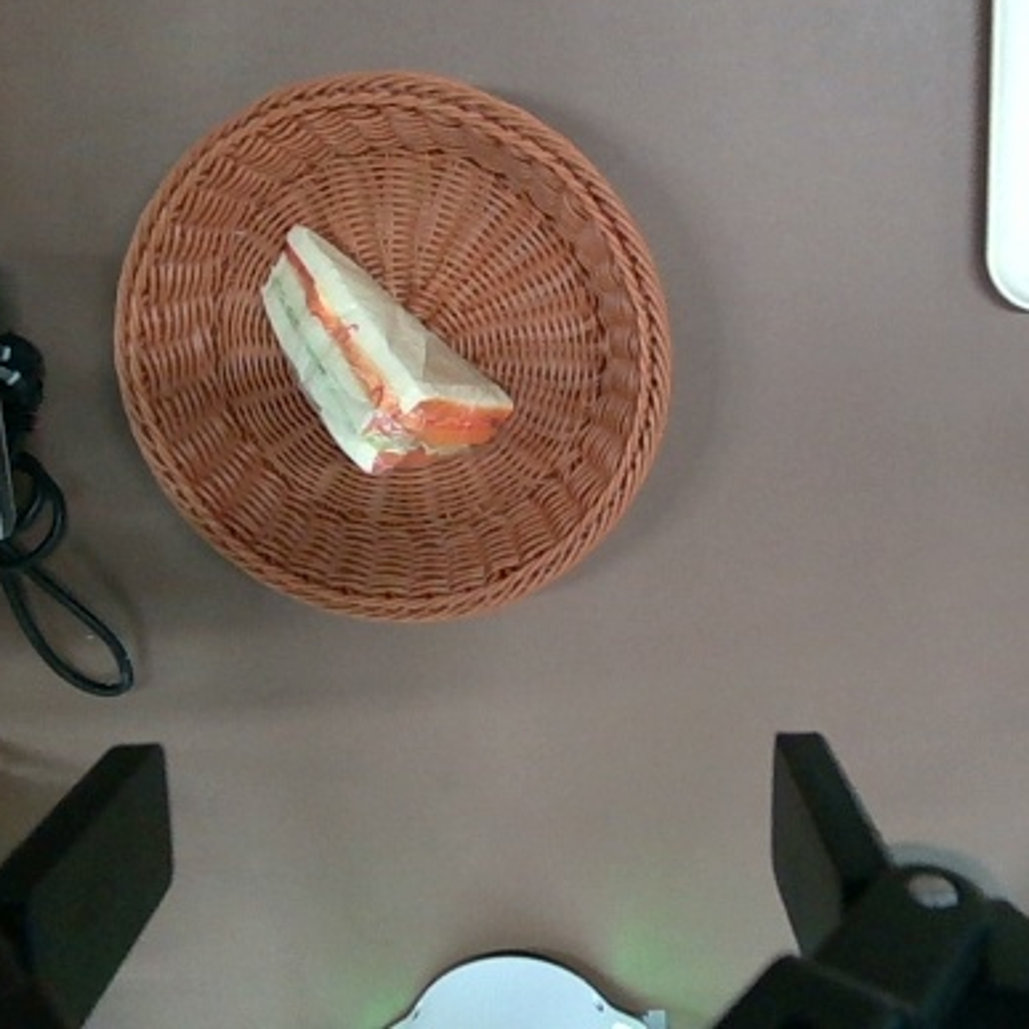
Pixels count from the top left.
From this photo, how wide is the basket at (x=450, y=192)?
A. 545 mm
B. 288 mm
B.
